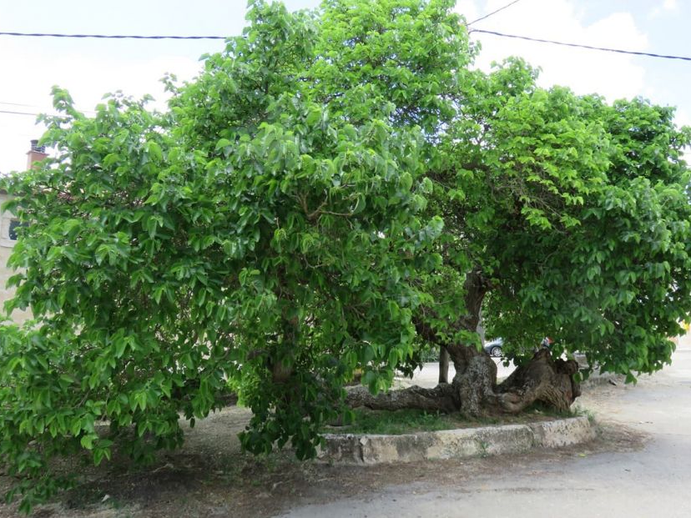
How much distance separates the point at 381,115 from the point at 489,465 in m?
4.23

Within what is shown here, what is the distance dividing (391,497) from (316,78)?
451cm

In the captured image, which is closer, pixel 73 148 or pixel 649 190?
pixel 73 148

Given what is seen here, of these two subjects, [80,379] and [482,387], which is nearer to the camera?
[80,379]

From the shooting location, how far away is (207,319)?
13.4 feet

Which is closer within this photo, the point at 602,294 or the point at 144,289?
the point at 144,289

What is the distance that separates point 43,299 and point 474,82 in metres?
5.10

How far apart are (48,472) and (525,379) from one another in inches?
250

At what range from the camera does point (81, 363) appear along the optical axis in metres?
4.31

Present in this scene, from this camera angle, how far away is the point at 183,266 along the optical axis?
152 inches

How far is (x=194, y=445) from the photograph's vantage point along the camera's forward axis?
7723 mm

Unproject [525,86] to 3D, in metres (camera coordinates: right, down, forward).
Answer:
(2.21, -2.13, 6.97)

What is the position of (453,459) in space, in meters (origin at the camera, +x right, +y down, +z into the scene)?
(1.30, 2.41, 6.85)

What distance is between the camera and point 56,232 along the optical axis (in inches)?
153

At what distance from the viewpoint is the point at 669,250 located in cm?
636

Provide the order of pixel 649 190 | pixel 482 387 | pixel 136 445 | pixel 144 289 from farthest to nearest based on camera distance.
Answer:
pixel 482 387 → pixel 649 190 → pixel 136 445 → pixel 144 289

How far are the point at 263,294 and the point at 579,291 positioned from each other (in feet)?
15.7

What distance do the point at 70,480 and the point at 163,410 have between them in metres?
0.97

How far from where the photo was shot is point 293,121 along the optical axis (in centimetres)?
445

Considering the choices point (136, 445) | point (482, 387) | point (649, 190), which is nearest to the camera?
point (136, 445)

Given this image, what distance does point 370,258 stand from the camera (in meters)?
4.57

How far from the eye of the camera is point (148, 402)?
156 inches

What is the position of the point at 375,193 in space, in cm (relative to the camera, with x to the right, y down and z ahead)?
(20, -44, 387)
